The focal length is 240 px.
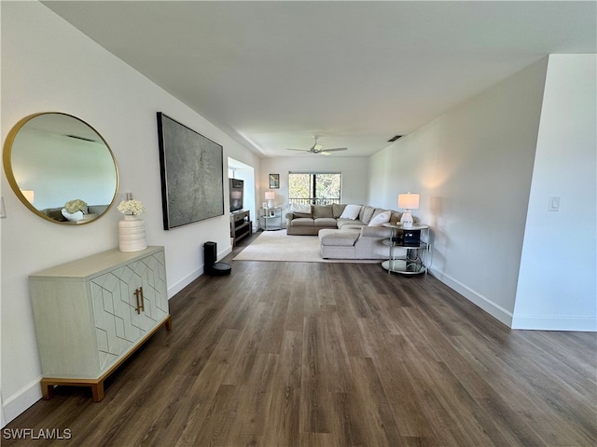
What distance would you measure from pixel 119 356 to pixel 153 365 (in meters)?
0.26

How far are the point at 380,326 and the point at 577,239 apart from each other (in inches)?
74.3

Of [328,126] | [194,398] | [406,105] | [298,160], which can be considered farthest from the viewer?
[298,160]

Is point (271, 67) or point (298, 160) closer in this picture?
point (271, 67)

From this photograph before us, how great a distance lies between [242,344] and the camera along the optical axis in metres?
2.00

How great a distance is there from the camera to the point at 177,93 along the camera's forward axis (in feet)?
9.03

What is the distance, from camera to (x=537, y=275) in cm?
218

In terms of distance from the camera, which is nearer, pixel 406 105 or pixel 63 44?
pixel 63 44

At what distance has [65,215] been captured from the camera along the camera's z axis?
1.58 m

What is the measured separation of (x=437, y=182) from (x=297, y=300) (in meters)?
2.72

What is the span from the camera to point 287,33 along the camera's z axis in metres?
1.65

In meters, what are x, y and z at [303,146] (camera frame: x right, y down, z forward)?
(0.13, -1.96, 6.07)

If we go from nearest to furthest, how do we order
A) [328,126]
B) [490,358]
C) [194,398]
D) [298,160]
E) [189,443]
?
[189,443]
[194,398]
[490,358]
[328,126]
[298,160]

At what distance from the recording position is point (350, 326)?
2.27 meters

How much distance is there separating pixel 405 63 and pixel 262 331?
8.73 feet

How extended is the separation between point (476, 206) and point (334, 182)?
5693 millimetres

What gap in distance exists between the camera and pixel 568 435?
126 centimetres

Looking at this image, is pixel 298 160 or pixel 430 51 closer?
pixel 430 51

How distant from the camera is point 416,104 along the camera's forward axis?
3041mm

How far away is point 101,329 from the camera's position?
1.45 metres

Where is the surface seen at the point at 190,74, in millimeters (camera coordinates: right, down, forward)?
(-1031, -1424, 2285)

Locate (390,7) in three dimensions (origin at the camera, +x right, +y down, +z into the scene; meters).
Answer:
(0.55, -1.29, 1.42)

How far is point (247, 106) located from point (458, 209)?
303 centimetres
